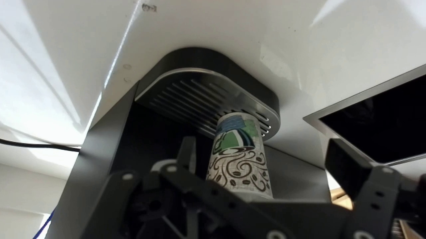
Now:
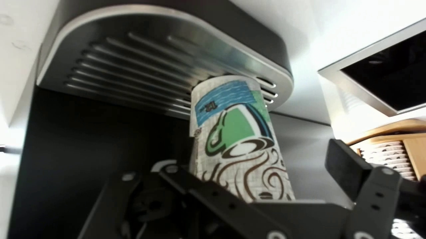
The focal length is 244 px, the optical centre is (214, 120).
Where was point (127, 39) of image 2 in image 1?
[190, 82]
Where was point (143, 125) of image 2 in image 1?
[183, 135]
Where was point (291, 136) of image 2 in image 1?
[288, 170]
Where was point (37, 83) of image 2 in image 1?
[135, 100]
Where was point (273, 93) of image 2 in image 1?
[268, 125]
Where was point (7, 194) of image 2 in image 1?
[103, 158]
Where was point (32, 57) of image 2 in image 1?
[129, 87]
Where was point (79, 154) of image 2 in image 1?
[147, 142]
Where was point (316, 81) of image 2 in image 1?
[304, 127]
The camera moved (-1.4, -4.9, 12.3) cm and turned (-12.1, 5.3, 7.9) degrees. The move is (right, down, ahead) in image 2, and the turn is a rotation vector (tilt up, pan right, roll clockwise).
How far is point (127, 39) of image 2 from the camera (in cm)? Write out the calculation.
In image 1: (190, 82)
Lens distortion: small
With the camera's turn undone = (190, 82) rotated by (12.1, -5.3, -7.9) degrees = (156, 31)
Shift in x = 156 − 127 = 29 px
Pixels from centre = 156 − 214 = -58 px
Depth = (focal length × move right − pixels from centre × move ahead) ÷ shift = (244 × (-1.4) − (-58) × 12.3) ÷ 29 = (-341.6 − (-713.4)) ÷ 29 = 371.8 ÷ 29 = 12.8 cm
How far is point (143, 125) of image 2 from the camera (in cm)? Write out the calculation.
In image 1: (183, 135)
Lens distortion: small
With the camera's turn undone = (183, 135) rotated by (12.1, -5.3, -7.9) degrees = (158, 89)
Shift in y = 89 − 125 = -36 px
Pixels from centre = 89 − 120 = -31 px
Depth = (focal length × move down − pixels from centre × move ahead) ÷ shift = (244 × (-4.9) − (-31) × 12.3) ÷ (-36) = (-1195.6 − (-381.3)) ÷ (-36) = -814.3 ÷ (-36) = 22.6 cm
